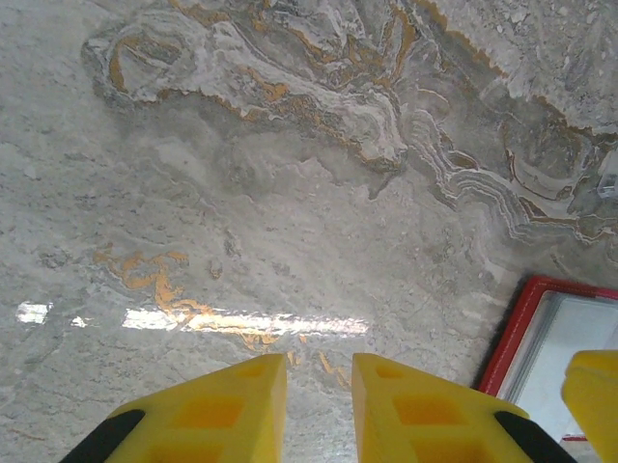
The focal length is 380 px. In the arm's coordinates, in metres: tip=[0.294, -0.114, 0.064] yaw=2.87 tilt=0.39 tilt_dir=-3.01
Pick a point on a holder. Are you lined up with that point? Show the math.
Holder: pixel (555, 333)
Where the gripper would land: (268, 288)
Offset right in the image ~ 0.147 m
Offset up in the image ~ -0.045 m
Image right, in the arm's axes = (cos(yaw), sin(yaw)) = (cos(2.87), sin(2.87)) = (-0.963, 0.268)
Image up, in the arm's axes = (-sin(yaw), cos(yaw)) = (-0.268, -0.963)
Move = offset right * image right + offset up * image up = 0.147 * (-0.963, 0.268) + (-0.045) * (-0.268, -0.963) = (-0.130, 0.083) m
Goal = tip + move = (0.294, -0.114) + (-0.130, 0.083) = (0.164, -0.031) m
Length of the move = sqrt((-0.130)**2 + 0.083**2) = 0.154 m
Lined up (within 0.02 m)? 0.154 >= 0.02, so no
